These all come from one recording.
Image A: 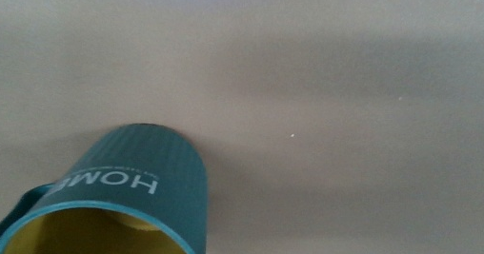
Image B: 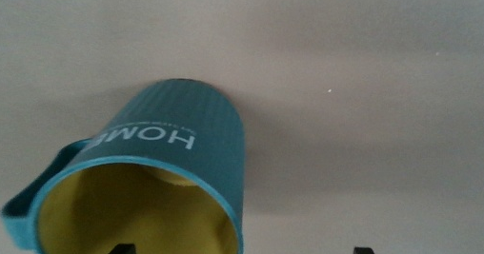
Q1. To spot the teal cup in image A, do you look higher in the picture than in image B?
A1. no

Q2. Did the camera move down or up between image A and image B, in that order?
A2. down

